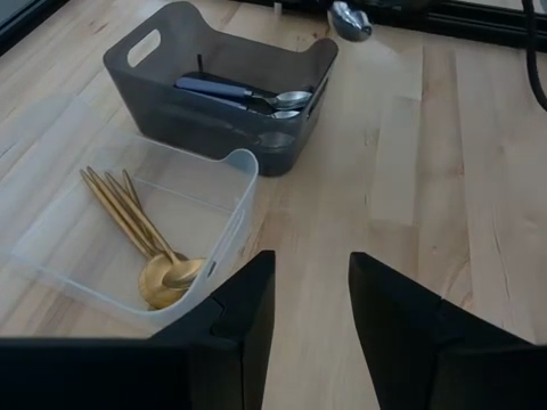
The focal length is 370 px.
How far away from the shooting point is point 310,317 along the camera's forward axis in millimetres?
279

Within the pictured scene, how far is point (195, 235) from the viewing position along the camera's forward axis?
0.319 m

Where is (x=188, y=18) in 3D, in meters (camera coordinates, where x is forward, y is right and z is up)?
(0.412, -0.094, 0.207)

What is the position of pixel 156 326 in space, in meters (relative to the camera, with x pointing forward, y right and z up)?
(0.273, -0.086, -0.089)

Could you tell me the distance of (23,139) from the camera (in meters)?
0.382

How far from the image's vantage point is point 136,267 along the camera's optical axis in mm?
300

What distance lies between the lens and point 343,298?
0.289m

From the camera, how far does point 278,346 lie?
0.872ft

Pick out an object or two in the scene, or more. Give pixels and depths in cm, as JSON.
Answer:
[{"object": "gold spoons", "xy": [150, 246], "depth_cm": 29.2}]

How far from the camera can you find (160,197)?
1.124 feet

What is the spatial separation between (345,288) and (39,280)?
241 millimetres

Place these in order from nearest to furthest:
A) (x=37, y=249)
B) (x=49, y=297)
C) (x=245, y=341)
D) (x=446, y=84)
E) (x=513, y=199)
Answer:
(x=245, y=341), (x=49, y=297), (x=37, y=249), (x=513, y=199), (x=446, y=84)

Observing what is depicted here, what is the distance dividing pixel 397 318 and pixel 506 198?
0.351 meters

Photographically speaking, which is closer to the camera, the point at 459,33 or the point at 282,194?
the point at 282,194

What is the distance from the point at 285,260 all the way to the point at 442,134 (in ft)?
0.788

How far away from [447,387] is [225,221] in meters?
0.283

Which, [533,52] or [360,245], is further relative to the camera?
[533,52]

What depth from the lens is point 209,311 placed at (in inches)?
2.70
